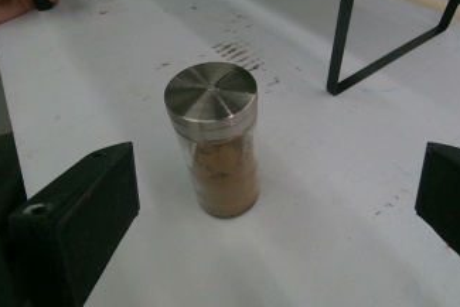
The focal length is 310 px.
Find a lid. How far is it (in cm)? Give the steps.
Location: (211, 96)
Edge pixels: (164, 101), (256, 101)
Size in the image = 256 - 164 = 92 px
True size: about 4.7 cm
Distance = focal length * true size / size in the image = 310 * 4.7 / 92 = 15.8 cm
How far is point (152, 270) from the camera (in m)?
0.197
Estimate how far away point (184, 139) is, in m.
0.160
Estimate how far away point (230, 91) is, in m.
0.158
